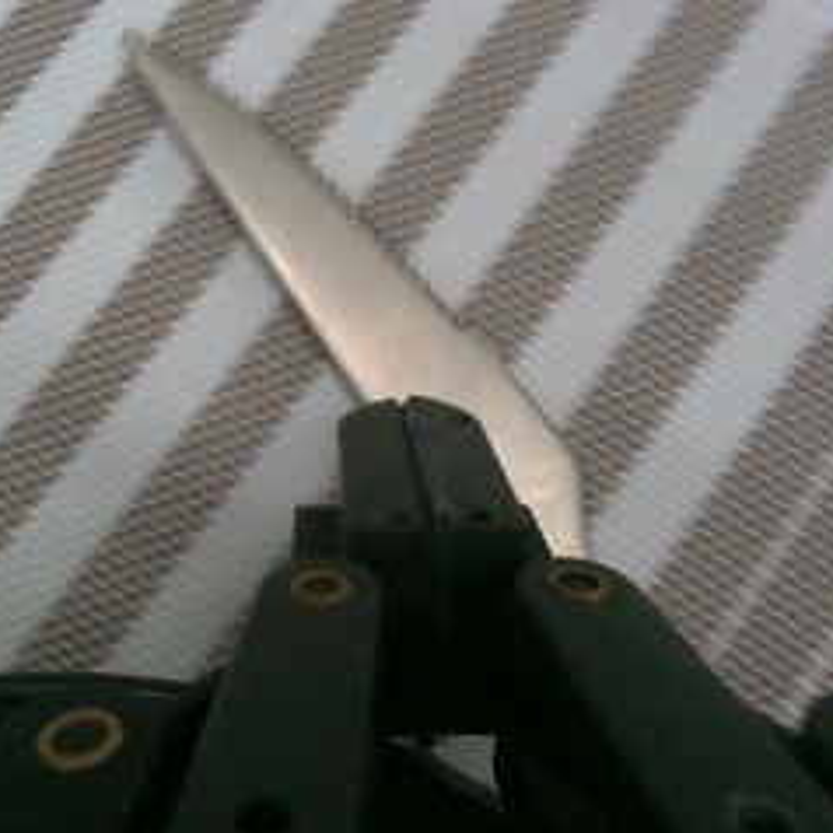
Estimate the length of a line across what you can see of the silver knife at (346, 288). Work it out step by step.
Physical size ≈ 10.1 cm
Edge pixels: (140, 73), (586, 539)
Size in the image = √((586 − 140)² + (539 − 73)²) = 645 px
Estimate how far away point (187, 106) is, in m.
0.122
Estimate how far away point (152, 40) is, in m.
0.127
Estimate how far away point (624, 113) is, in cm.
12.3
